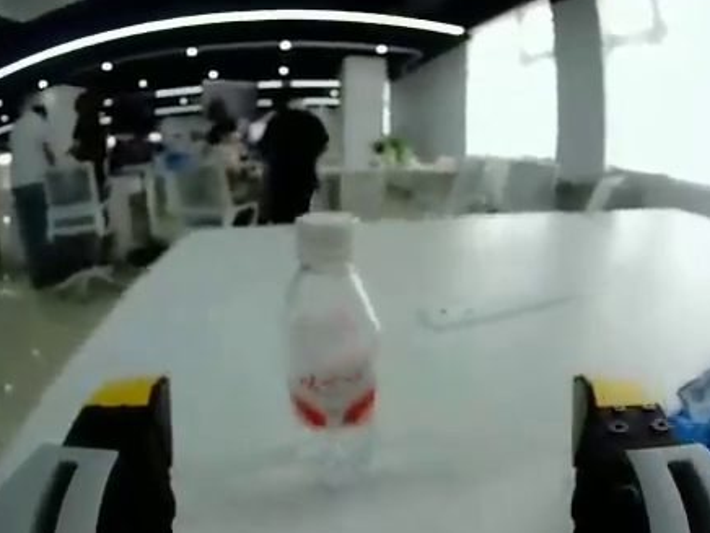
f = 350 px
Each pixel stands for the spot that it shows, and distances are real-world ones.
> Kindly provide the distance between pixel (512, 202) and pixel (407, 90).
about 4.38m
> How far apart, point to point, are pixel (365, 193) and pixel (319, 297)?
about 2.99m
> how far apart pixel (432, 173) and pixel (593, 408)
about 3.26m
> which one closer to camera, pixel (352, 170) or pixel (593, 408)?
pixel (593, 408)
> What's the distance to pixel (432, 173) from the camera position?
about 3.14m
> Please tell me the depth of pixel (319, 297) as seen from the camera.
about 0.17m
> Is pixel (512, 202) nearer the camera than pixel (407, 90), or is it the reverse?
pixel (512, 202)
